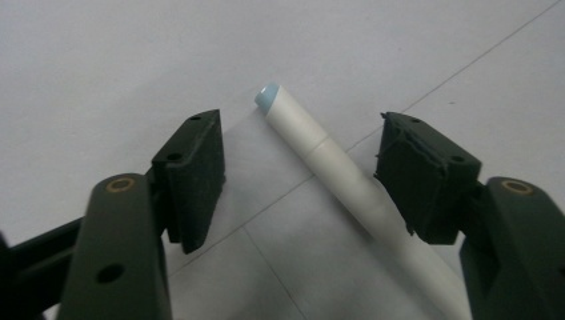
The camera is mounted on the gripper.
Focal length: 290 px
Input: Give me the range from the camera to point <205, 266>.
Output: ~103 mm
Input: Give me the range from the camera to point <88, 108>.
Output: ~110 mm
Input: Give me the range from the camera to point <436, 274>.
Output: ~96 mm
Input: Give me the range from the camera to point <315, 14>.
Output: ~117 mm
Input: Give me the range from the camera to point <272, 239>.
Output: ~105 mm
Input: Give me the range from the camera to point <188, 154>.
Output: ~71 mm
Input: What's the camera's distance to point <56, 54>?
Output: ~112 mm
